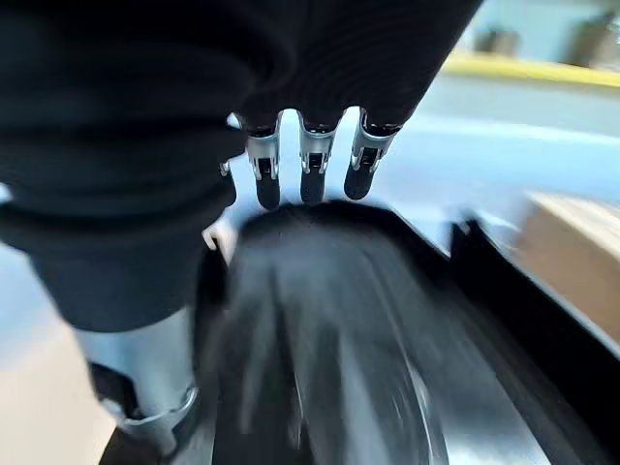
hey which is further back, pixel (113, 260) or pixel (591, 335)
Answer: Pixel (591, 335)
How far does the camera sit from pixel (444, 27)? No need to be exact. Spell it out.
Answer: Three inches
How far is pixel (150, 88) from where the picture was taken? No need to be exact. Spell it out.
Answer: Two inches
